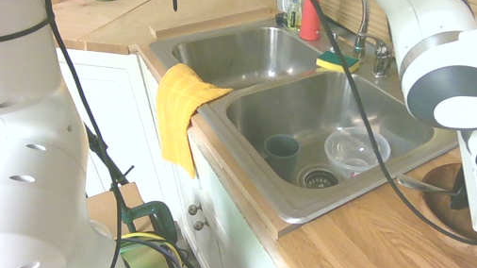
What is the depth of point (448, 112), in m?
0.367
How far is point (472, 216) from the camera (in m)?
0.465
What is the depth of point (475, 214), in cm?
45.6
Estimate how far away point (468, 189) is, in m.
0.490
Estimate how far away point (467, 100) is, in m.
0.351
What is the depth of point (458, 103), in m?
0.356
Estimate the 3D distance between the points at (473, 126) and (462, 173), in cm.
19.5
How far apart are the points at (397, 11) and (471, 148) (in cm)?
18.5
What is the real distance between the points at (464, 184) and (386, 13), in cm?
27.1
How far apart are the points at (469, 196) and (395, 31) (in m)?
0.236
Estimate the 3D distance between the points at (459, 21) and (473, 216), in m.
0.240
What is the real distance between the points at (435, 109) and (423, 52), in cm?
5.9
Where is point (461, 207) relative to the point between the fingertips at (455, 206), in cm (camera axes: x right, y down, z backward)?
0.1, -0.2, 1.7
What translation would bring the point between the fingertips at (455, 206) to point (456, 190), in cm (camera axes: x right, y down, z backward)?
-1.2, -3.0, 3.0
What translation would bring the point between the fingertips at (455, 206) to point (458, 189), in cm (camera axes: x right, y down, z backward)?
-1.3, -3.3, 3.9
